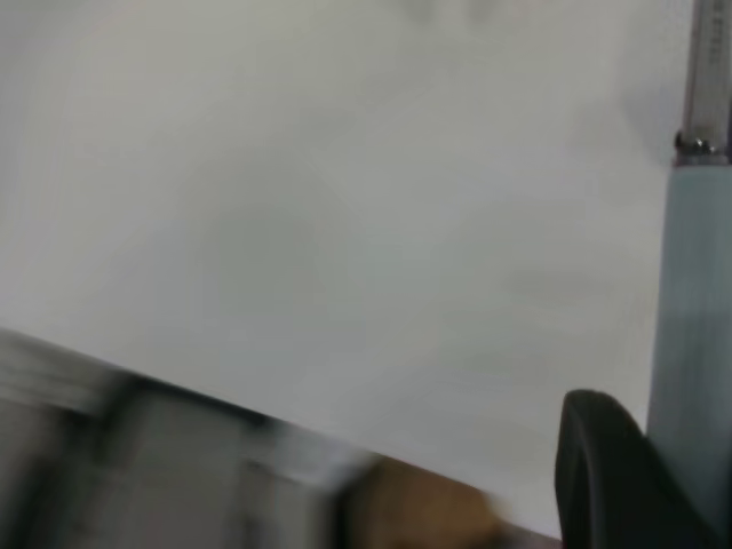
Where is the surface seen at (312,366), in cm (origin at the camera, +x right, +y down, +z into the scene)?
(-3.2, 4.4, 36.8)

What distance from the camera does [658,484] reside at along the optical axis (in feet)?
0.313

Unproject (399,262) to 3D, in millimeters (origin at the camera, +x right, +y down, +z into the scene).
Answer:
(12, -9, 318)

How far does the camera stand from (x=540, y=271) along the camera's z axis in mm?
329

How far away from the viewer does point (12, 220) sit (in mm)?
285

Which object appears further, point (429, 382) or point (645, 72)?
point (429, 382)

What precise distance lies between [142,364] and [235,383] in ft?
0.158

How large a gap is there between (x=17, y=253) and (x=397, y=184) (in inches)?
6.39

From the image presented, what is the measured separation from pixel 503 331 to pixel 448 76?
0.489 ft

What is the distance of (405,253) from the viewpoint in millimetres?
314

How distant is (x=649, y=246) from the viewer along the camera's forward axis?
0.321 meters

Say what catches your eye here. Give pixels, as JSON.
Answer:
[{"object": "blue spoon", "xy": [691, 343]}]

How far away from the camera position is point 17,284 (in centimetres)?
31.1

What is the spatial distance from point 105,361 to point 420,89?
0.209 metres

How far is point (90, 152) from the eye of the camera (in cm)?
26.6

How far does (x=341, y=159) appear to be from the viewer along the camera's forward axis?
0.908 ft

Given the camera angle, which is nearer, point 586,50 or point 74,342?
point 586,50

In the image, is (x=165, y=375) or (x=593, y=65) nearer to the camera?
(x=593, y=65)
